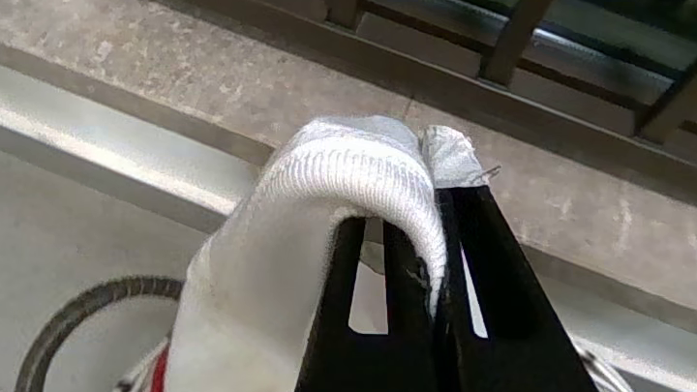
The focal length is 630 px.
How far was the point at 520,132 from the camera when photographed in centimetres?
51.3

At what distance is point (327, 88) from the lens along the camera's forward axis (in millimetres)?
528

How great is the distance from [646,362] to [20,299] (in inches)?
26.50

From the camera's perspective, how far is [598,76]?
492 millimetres

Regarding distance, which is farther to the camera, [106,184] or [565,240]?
[106,184]

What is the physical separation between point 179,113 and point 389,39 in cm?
18.0

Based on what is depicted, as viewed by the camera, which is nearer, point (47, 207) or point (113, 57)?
point (113, 57)

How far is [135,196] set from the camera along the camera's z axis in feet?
2.42

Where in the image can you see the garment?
[318, 202]

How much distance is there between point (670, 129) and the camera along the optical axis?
46.1 centimetres

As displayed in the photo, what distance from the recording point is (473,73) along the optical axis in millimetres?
488

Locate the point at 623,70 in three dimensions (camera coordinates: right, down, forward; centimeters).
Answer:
(22.0, -10.1, 49.5)

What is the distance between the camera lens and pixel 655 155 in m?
0.48

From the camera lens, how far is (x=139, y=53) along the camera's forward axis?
1.717 feet

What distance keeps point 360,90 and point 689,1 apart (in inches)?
10.04

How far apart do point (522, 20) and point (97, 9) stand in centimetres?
35.7

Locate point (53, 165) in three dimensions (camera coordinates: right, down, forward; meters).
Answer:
(-0.351, -0.036, 0.745)

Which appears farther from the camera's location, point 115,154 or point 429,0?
point 115,154
